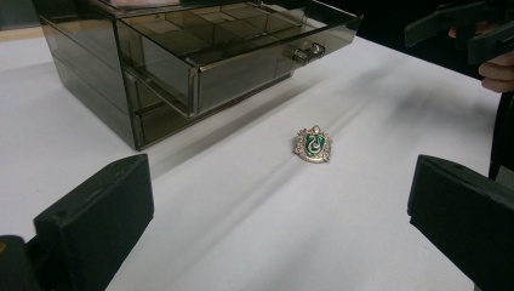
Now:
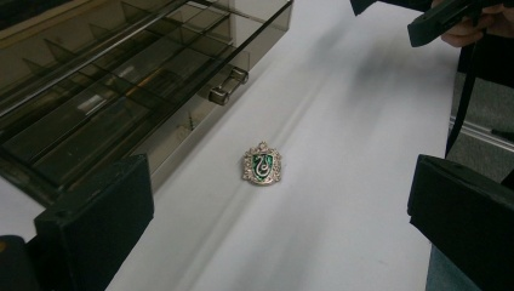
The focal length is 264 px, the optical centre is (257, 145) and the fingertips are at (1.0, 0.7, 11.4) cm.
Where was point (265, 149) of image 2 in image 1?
[319, 131]
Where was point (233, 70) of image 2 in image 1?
[313, 44]
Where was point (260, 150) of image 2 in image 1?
[313, 131]
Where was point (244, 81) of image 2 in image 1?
[320, 55]
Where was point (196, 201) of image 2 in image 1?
[249, 161]
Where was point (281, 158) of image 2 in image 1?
[332, 142]
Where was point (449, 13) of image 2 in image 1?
[507, 36]
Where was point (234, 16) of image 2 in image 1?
[305, 26]
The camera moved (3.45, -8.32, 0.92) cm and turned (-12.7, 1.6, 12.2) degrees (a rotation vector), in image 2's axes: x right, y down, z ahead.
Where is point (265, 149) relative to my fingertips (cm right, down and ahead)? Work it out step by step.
In image 1: (319, 131)
Lens distortion: small
With the camera's turn undone = (319, 131) rotated by (12.7, -1.6, -12.2) degrees = (303, 59)
Parallax in y = 59 - 149 = -90 px
Pixels from centre = 59 - 145 = -86 px
Depth = (focal length * move down - pixels from centre * move ahead) / parallax = (264 * (-8.32) - (-86) * 0.92) / (-90) = (-2196.48 - (-79.12)) / (-90) = -2117.36 / (-90) = 23.5 cm
Right of the camera = (x - centre x) * depth / focal length = (265 - 257) * 23.5 / 264 = 0.7 cm
Down from the camera = (y - centre y) * depth / focal length = (149 - 145) * 23.5 / 264 = 0.4 cm
Offset = (right, down, depth) - fingertips = (0.7, 0.4, 23.5) - (1.0, 0.7, 11.4) = (-0.3, -0.3, 12.1) cm
Between the fingers? no
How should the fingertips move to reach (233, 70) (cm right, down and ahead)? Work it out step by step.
In image 1: (313, 44)
Lens distortion: small
With the camera's turn undone = (313, 44) rotated by (12.7, -1.6, -12.2) degrees = (280, -40)
Parallax in y = -40 - 70 = -110 px
Pixels from centre = -40 - 145 = -185 px
Depth = (focal length * move down - pixels from centre * move ahead) / parallax = (264 * (-8.32) - (-185) * 0.92) / (-110) = (-2196.48 - (-170.2)) / (-110) = -2026.28 / (-110) = 18.4 cm
Right of the camera = (x - centre x) * depth / focal length = (233 - 257) * 18.4 / 264 = -1.7 cm
Down from the camera = (y - centre y) * depth / focal length = (70 - 145) * 18.4 / 264 = -5.2 cm
Offset = (right, down, depth) - fingertips = (-1.7, -5.2, 18.4) - (1.0, 0.7, 11.4) = (-2.7, -5.9, 7.0) cm
Between the fingers? no
